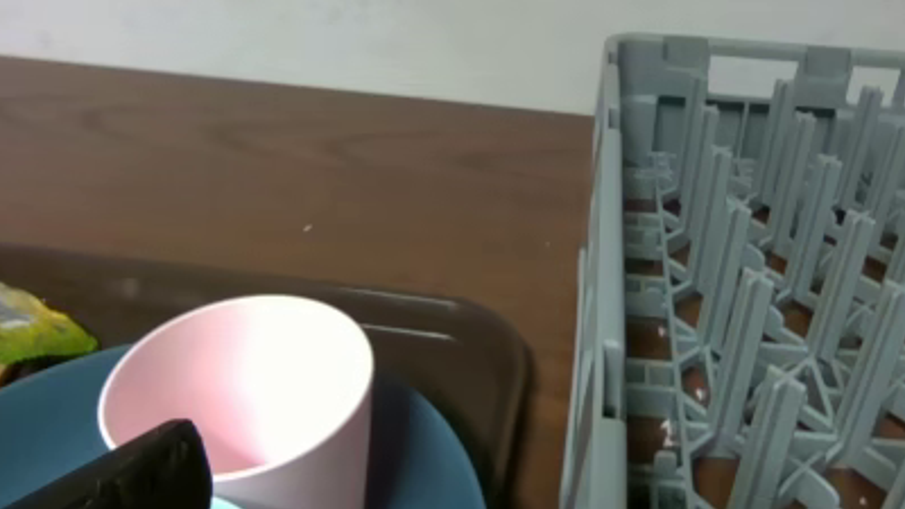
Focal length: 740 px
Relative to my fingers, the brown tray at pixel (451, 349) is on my left.
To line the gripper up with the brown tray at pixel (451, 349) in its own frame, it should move 2 inches left and 5 inches down.
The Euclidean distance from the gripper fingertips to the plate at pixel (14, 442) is 10 inches.
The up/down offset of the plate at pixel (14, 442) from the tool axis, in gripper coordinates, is 4 inches down.
